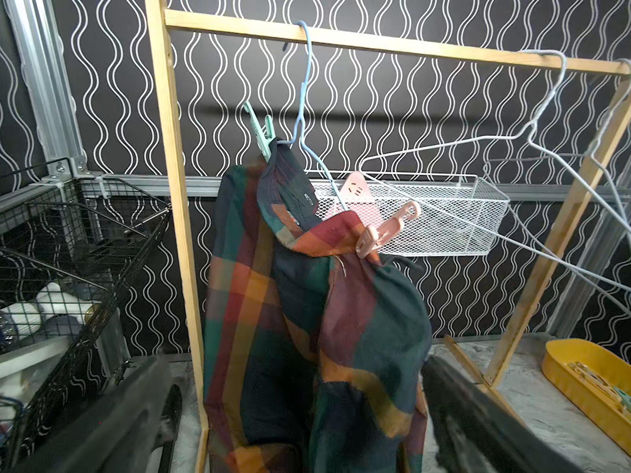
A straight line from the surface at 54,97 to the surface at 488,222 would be 741 millimetres long.
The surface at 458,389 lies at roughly 81 millimetres from the camera.
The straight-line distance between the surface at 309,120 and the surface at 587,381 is 858 millimetres.
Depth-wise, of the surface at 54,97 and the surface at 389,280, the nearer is the surface at 389,280.
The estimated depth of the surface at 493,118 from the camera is 570 millimetres.
